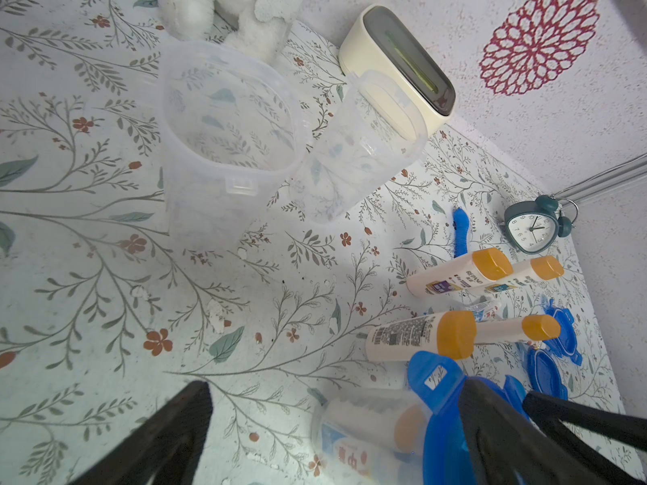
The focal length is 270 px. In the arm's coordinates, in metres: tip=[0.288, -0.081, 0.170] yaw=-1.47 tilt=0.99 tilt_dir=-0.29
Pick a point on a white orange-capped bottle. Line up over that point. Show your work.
White orange-capped bottle: at (478, 268)
Spot straight below the gripper: (241, 379)
Gap right in the image ≈ 0.212 m
Gap up in the image ≈ 0.099 m
Image right, in the arm's axes = (cos(yaw), sin(yaw)) = (cos(-1.47), sin(-1.47)) = (0.101, -0.995)
Image up, in the arm's axes = (-sin(yaw), cos(yaw)) = (0.995, 0.101)
Move = gap right · image right + gap up · image up = 0.212 · (0.101, -0.995) + 0.099 · (0.995, 0.101) = (0.120, -0.201) m
Target = tip + move = (0.288, -0.081) + (0.120, -0.201) = (0.408, -0.282) m
Length of the move = √(0.120² + (-0.201)²) = 0.234 m
Lined up to begin with (within 0.02 m)? 0.234 ≥ 0.02, so no
